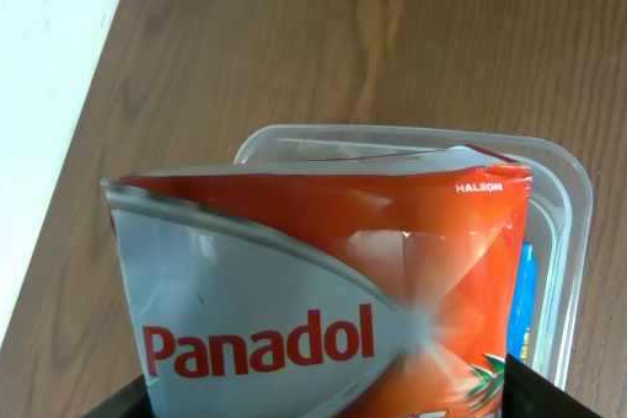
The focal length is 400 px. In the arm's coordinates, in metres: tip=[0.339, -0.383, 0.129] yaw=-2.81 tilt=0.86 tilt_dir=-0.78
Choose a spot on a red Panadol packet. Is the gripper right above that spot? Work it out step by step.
Red Panadol packet: at (320, 271)
Going straight down, the gripper lands at: (326, 363)
Error right in the picture ≈ 0.018 m
Error up in the picture ≈ 0.015 m
Picture right, in the arm's axes = (cos(yaw), sin(yaw)) = (cos(-2.81), sin(-2.81)) = (-0.946, -0.326)
Picture up, in the arm's axes = (-sin(yaw), cos(yaw)) = (0.326, -0.946)
Move = error right × picture right + error up × picture up = 0.018 × (-0.946, -0.326) + 0.015 × (0.326, -0.946) = (-0.012, -0.020) m
Target = tip + move = (0.339, -0.383) + (-0.012, -0.020) = (0.327, -0.403) m
Length of the move = √((-0.012)² + (-0.020)²) = 0.023 m
Lined up (within 0.02 m)? 0.023 ≥ 0.02, so no
